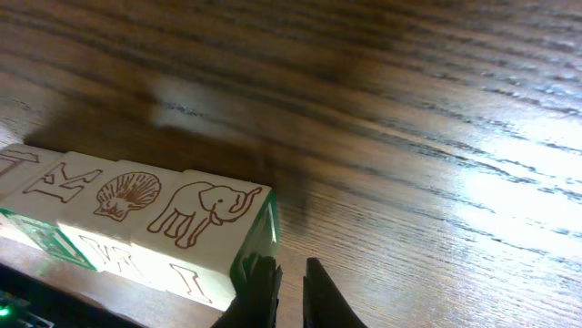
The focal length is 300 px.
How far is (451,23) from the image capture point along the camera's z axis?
47mm

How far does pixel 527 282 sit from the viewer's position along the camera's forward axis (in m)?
0.078

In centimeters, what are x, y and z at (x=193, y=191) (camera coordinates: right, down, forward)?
(-2.9, 0.9, 9.0)

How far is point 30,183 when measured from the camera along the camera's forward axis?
0.344ft

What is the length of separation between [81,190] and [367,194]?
0.304ft

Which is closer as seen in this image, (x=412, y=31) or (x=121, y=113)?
(x=412, y=31)

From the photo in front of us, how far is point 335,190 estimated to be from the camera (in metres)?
0.080

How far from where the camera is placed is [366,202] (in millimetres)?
79

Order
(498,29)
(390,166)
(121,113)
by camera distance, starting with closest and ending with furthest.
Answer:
(498,29) → (390,166) → (121,113)

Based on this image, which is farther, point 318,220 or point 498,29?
point 318,220

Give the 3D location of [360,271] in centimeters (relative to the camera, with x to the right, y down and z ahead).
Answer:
(2.5, 3.7, 10.2)

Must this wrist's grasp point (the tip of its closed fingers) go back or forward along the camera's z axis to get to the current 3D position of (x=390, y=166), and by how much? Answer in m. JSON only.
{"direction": "back", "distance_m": 0.026}

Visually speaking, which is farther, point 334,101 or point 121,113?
point 121,113

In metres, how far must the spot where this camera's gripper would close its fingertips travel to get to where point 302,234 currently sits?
0.013

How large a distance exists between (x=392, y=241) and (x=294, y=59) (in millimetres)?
59

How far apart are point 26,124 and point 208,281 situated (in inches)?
3.98

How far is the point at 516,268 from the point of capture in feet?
0.250

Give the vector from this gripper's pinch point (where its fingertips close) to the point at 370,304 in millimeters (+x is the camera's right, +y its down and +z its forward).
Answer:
(32, 20, 20)

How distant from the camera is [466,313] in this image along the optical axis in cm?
9.7

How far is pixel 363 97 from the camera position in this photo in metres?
0.060

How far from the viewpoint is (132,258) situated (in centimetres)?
8.7

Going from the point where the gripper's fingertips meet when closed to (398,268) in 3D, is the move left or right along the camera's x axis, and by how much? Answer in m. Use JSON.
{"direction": "right", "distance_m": 0.035}

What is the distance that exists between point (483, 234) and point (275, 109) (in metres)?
0.060

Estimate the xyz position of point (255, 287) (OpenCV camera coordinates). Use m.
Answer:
(-0.008, 0.030, 0.071)

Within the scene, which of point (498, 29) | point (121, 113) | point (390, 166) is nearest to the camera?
point (498, 29)

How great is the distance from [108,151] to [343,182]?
0.086 m

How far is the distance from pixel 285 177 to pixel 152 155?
48 millimetres
